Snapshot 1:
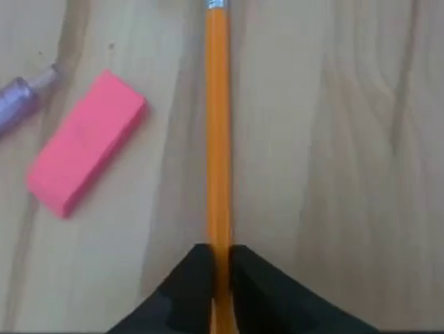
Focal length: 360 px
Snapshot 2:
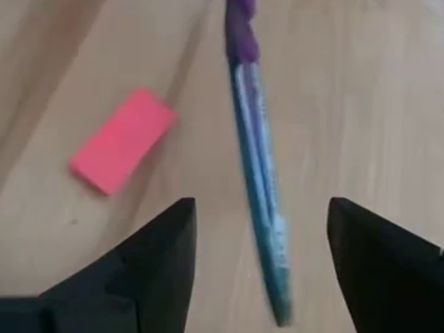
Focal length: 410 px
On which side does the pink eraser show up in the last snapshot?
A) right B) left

B

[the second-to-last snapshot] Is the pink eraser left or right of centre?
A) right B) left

B

